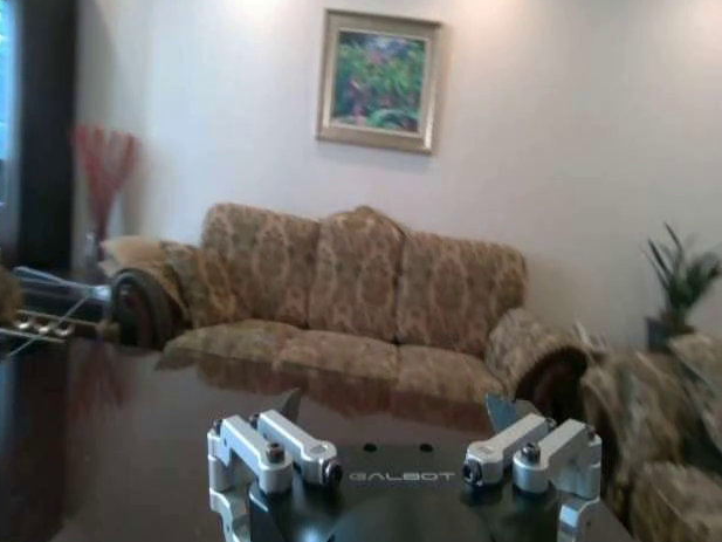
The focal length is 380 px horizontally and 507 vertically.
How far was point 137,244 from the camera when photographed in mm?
2414

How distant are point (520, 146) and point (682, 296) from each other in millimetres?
1189

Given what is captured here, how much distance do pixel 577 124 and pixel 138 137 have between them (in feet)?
10.182

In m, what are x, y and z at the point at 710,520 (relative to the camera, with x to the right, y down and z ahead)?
(0.960, 0.514, 1.014)

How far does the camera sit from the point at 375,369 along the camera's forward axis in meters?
1.767

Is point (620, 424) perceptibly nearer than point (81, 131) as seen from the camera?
Yes

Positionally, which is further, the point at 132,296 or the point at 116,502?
the point at 132,296

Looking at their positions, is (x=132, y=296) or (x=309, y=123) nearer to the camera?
(x=132, y=296)

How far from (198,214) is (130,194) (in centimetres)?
53.7

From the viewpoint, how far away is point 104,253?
96.09 inches

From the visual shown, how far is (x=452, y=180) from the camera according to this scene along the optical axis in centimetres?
261.9

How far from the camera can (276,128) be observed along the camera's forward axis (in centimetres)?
272.9

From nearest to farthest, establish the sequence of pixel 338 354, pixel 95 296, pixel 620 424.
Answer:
pixel 620 424, pixel 338 354, pixel 95 296

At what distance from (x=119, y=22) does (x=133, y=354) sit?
2.316 meters

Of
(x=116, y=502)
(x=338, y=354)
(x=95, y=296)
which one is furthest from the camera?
(x=95, y=296)

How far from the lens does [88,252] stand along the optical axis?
2661 mm

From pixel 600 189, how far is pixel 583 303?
58.9 centimetres

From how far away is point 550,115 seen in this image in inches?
99.58

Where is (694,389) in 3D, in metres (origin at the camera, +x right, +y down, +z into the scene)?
(1.200, 0.319, 1.330)

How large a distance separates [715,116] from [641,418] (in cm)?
205.3

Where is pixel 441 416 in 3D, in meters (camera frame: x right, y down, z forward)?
(0.264, 0.356, 1.239)

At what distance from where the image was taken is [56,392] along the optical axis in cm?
104.3

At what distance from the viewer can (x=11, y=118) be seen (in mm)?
2449
